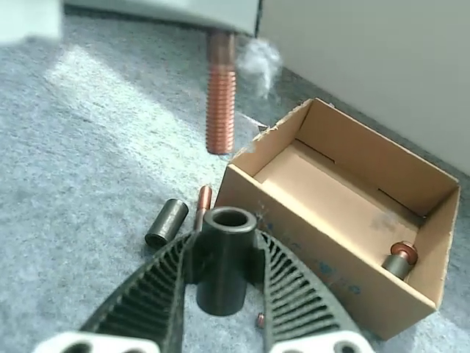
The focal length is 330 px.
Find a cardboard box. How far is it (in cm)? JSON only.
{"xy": [333, 187], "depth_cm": 31.8}
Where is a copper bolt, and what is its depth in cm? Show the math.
Position in the image: (221, 42)
Opposite edges: (219, 154), (222, 32)
Apparent size = sqrt((222 - 219)^2 + (154 - 32)^2) = 122 px
Actual size ≈ 4.3 cm
Distance from the camera = focal length * actual size / apparent size = 330 * 4.3 / 122 = 11.6 cm
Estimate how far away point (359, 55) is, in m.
0.42
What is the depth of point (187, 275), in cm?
10.7
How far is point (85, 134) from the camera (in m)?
0.28
